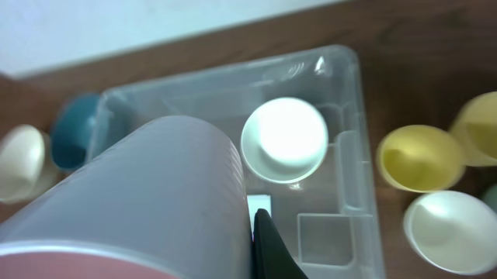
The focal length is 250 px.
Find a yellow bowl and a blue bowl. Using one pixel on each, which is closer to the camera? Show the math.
Yellow bowl: at (420, 156), depth ≈ 31.4 cm
Blue bowl: at (74, 123), depth ≈ 55.2 cm
Compare the depths: 31.4 < 55.2
Answer: yellow bowl
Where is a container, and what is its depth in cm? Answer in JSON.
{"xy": [323, 206], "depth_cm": 36.8}
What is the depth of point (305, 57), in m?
0.294
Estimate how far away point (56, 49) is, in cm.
64.2
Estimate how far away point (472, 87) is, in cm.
34.1
